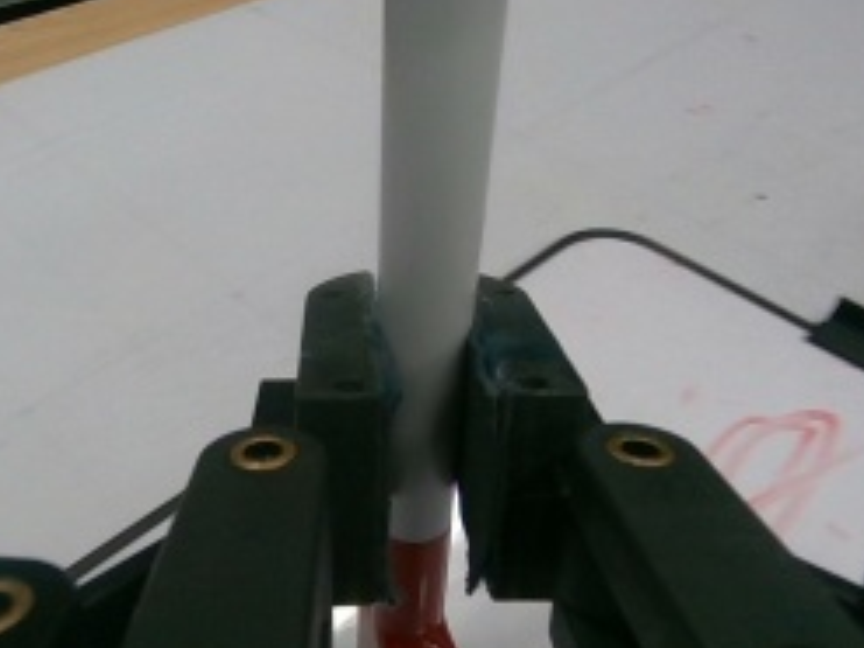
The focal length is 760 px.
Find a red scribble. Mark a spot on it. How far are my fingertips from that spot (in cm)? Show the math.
Where the fingertips would meet: at (404, 356), depth ≈ 10.8 cm
Red scribble: at (799, 432), depth ≈ 16.6 cm
Ahead = object depth - fingertip depth = 16.6 - 10.8 = 5.8 cm
Right of the fingertips ≈ 8.9 cm
Down from the fingertips ≈ 1.4 cm
Straight-line distance = √(ahead² + right² + down²) = √(5.8² + 8.9² + 1.4²) = 10.7 cm
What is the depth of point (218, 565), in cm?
6.0
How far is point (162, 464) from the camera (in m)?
0.16
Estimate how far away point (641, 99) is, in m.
0.28
